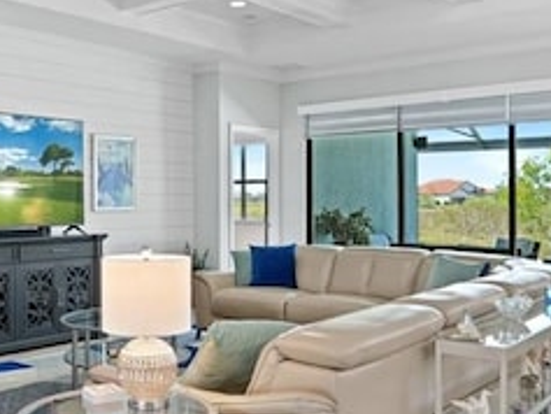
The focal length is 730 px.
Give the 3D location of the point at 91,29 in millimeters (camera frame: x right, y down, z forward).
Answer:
(-1597, -1536, 6116)

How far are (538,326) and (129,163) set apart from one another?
4.68 m

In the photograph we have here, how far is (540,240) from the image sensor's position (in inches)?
298

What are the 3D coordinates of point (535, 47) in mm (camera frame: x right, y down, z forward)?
(2403, -1496, 7179)

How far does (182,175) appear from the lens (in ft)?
25.7

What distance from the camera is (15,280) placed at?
558 cm

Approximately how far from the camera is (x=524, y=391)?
362cm

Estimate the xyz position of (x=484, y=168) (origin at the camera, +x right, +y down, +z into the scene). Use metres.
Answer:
(2.11, -0.39, 7.81)

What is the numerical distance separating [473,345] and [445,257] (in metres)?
2.92

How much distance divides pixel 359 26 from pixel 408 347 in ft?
14.8

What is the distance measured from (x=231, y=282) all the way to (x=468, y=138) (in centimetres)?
305

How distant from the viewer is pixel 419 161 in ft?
26.9

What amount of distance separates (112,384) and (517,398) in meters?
1.92

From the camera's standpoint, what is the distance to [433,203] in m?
8.17

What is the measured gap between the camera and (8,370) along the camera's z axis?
16.5 ft

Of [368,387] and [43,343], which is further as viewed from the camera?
[43,343]

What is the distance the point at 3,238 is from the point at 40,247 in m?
0.31

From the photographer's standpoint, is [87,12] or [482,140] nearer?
[87,12]

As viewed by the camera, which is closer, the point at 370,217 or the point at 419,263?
the point at 419,263

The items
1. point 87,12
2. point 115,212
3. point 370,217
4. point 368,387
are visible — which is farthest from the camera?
point 370,217

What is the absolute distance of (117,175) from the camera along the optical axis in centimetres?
699

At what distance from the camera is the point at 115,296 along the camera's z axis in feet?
7.64

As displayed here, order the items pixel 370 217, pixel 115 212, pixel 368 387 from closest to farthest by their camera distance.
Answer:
pixel 368 387, pixel 115 212, pixel 370 217
